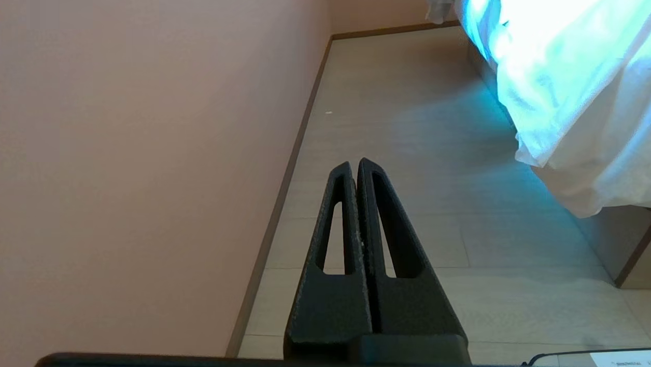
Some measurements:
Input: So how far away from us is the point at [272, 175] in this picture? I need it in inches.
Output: I'd estimate 44.6 inches.
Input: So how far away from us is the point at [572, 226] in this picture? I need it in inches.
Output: I'd estimate 36.2 inches.
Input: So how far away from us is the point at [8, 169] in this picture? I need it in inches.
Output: I'd estimate 13.7 inches.
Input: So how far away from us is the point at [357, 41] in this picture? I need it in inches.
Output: I'd estimate 101.7 inches.
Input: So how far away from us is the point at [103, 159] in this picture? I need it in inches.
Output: I'd estimate 18.4 inches.
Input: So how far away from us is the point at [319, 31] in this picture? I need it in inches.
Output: I'd estimate 82.0 inches.
